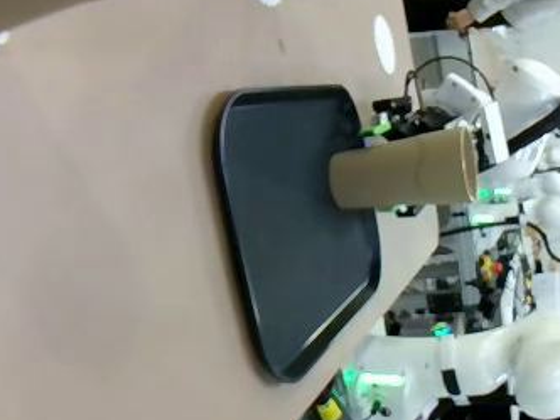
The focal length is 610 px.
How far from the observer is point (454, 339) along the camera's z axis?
1033 mm

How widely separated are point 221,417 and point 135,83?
255 mm

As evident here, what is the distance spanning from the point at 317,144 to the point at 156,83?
0.917 ft

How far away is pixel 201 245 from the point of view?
0.466 meters

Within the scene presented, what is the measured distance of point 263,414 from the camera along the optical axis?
0.512m

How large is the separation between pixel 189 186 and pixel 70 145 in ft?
0.403

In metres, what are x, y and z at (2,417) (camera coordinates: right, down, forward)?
(-0.145, 0.103, 0.283)

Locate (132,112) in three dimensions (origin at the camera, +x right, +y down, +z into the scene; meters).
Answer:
(-0.101, -0.066, 0.409)

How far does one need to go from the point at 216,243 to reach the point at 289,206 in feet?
0.442

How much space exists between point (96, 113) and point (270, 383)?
0.927ft

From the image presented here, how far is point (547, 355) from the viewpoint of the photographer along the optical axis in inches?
34.95

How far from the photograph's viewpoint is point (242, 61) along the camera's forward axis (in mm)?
550

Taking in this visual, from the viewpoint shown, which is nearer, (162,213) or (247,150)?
(162,213)

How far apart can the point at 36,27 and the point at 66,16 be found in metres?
0.029

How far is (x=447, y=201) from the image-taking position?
0.658 metres

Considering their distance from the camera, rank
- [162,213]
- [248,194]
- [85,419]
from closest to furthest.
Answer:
[85,419] < [162,213] < [248,194]

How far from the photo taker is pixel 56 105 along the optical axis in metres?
0.347

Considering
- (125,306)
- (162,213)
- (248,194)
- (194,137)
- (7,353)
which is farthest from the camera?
(248,194)

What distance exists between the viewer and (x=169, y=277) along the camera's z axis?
428 mm

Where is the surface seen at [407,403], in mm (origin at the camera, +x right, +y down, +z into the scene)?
(219, 342, 1031)

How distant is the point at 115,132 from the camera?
39.2 centimetres

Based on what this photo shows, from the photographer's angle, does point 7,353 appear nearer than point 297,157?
Yes

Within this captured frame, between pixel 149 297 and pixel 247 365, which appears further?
pixel 247 365
